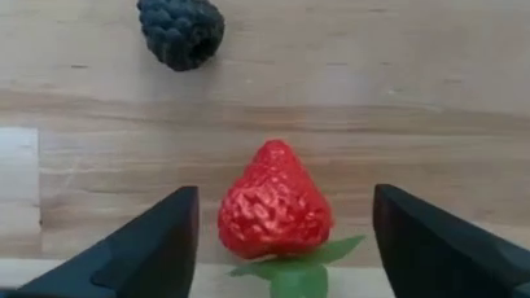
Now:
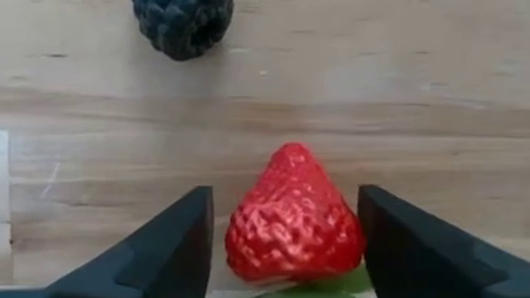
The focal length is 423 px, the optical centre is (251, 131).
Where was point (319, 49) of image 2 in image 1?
[298, 61]
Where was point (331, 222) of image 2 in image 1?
[301, 203]
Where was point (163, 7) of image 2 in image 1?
[166, 29]
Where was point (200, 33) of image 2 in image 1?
[195, 50]
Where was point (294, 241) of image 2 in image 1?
[271, 218]
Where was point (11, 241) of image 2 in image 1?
[40, 222]
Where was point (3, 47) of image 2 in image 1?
[34, 59]
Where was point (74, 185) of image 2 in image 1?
[93, 175]
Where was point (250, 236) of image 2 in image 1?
[236, 214]
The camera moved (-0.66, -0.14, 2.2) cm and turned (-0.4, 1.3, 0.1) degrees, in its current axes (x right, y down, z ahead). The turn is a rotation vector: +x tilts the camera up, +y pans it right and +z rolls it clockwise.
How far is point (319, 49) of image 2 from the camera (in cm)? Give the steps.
Match in image 1: (298, 61)
Lens distortion: small
Corrected for the turn = (298, 61) rotated by (0.4, -1.3, -0.1) degrees = (288, 58)
Disparity in x = 288 - 319 = -31 px
Pixels from centre = 288 - 251 = 37 px
Depth = (focal length * move right - pixels from centre * move ahead) / disparity = (423 * (-0.66) - 37 * 2.2) / (-31) = (-279.18 - 81.4) / (-31) = -360.58 / (-31) = 11.6 cm
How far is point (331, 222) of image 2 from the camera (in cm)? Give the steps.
Match in image 1: (301, 203)
Lens distortion: small
Corrected for the turn = (301, 203) rotated by (0.4, -1.3, -0.1) degrees = (291, 200)
Disparity in x = 291 - 331 = -40 px
Pixels from centre = 291 - 251 = 40 px
Depth = (focal length * move right - pixels from centre * move ahead) / disparity = (423 * (-0.66) - 40 * 2.2) / (-40) = (-279.18 - 88) / (-40) = -367.18 / (-40) = 9.2 cm
